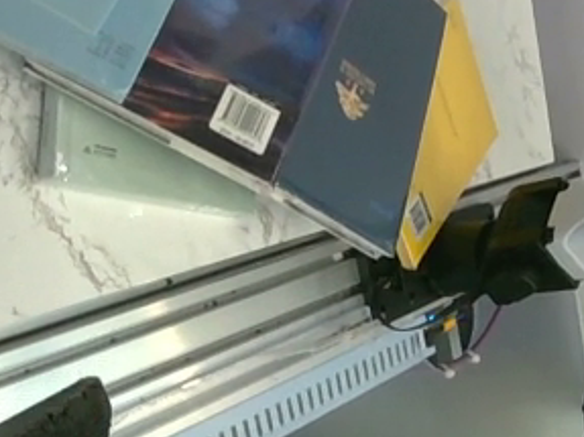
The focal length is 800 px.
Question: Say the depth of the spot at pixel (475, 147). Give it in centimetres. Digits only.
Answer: 74.8

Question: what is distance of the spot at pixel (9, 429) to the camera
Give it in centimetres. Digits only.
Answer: 11.3

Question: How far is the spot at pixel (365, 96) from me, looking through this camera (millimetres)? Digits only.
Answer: 567

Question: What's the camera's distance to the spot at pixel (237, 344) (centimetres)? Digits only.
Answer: 56.3

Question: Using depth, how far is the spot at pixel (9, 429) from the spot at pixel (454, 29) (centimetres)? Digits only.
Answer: 67.6

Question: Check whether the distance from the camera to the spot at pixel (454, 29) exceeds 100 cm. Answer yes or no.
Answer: No

